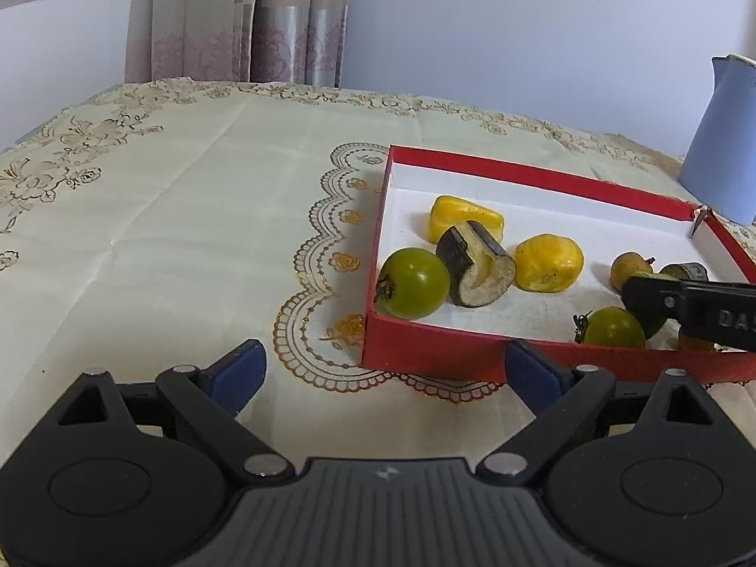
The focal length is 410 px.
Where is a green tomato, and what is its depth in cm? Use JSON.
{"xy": [412, 288], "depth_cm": 18.7}
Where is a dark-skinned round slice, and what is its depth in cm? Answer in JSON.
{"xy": [482, 271], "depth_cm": 20.2}
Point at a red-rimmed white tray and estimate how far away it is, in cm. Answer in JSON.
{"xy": [609, 219], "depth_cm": 32.2}
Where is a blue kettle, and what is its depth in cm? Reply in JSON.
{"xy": [734, 155], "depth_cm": 40.5}
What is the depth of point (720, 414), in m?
0.061
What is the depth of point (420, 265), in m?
0.189
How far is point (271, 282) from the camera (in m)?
0.213
